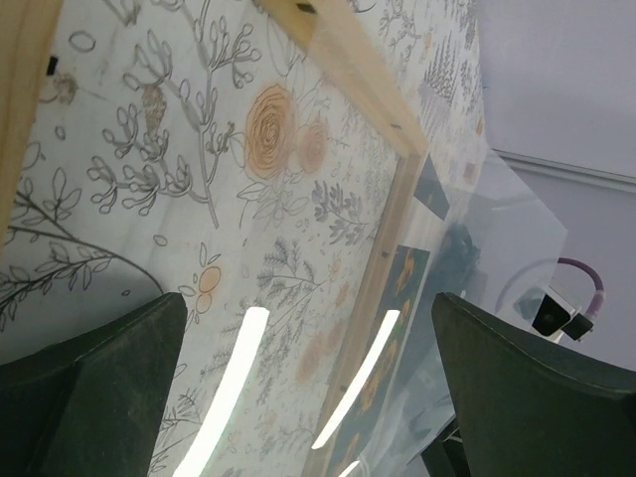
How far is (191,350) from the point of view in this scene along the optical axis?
172 mm

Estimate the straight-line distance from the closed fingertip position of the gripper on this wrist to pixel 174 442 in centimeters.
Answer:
9.4

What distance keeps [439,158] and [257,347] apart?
368 millimetres

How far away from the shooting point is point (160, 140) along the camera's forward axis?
0.128 meters

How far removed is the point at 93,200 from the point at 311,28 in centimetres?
11.3

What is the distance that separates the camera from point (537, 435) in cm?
8.1

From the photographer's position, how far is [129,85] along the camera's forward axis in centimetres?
11.3

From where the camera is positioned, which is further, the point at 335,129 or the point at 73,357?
the point at 335,129

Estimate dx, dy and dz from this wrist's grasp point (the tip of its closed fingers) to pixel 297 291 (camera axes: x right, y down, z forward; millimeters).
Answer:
(-9, 11, 102)

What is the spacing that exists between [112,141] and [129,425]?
7.3 centimetres

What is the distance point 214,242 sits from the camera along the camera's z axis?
16.6 cm

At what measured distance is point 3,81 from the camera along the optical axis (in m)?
0.074

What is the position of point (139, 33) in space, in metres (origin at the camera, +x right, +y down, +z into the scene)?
(-0.047, -0.054, 0.111)

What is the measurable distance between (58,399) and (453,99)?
19.24 inches

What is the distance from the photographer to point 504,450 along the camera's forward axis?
0.095 meters

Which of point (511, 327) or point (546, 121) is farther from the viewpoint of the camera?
point (546, 121)

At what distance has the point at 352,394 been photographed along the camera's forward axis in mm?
433

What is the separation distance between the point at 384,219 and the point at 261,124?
208 millimetres

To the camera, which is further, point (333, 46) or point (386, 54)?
point (386, 54)

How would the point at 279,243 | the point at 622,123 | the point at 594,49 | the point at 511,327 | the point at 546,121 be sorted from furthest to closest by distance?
the point at 546,121 → the point at 622,123 → the point at 594,49 → the point at 279,243 → the point at 511,327

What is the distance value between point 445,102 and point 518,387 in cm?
41.4

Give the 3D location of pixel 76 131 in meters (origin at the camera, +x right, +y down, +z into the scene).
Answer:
(-0.059, -0.026, 0.104)

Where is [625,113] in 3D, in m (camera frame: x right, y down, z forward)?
(0.434, -0.176, 0.599)

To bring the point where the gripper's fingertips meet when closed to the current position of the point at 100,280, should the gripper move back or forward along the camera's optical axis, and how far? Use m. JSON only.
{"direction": "back", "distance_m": 0.026}

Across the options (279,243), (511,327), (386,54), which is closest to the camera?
(511,327)

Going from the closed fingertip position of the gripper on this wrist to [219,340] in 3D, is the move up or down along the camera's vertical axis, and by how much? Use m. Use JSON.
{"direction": "down", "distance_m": 0.025}

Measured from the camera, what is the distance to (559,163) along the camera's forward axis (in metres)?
0.929
